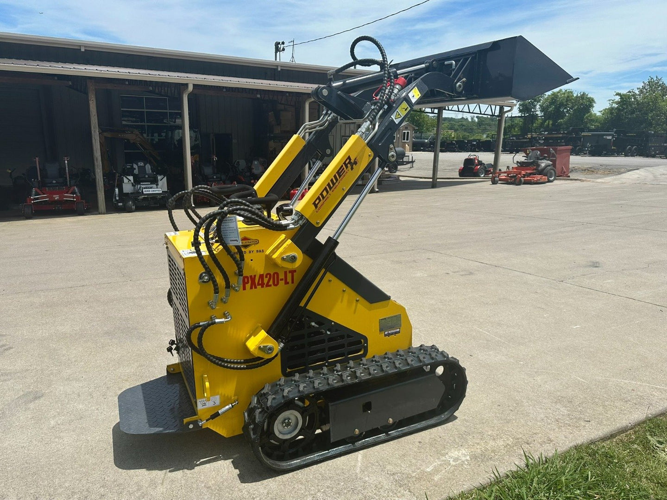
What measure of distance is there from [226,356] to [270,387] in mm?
351

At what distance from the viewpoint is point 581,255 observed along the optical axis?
8.83 meters

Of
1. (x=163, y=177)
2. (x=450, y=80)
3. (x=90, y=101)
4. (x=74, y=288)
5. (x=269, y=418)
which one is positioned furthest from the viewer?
(x=163, y=177)

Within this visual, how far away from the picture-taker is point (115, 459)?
10.7 feet

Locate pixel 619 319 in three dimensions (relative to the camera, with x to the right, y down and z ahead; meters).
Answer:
(3.38, 0.82, 5.68)

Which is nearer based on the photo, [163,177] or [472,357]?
[472,357]

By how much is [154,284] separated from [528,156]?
23.4m

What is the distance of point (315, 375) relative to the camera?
3.22m

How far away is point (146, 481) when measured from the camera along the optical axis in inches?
119

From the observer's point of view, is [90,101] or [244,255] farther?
[90,101]

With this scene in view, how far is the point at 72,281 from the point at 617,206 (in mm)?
15700

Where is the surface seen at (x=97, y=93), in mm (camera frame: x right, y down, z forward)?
(-10546, -6986, 21484)

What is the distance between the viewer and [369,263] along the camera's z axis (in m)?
8.31

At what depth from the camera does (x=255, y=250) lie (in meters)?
3.06

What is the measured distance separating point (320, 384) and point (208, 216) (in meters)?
1.28

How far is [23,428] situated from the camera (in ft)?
11.8

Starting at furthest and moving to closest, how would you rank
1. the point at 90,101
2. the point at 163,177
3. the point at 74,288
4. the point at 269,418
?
1. the point at 163,177
2. the point at 90,101
3. the point at 74,288
4. the point at 269,418

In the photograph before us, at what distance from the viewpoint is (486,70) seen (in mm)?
4398

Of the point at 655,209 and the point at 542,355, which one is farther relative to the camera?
the point at 655,209

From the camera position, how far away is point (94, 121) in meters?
14.2

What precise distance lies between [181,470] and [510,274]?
5948 mm

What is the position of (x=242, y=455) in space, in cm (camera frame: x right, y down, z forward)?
(-62, 140, 326)

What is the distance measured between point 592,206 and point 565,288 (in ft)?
33.7
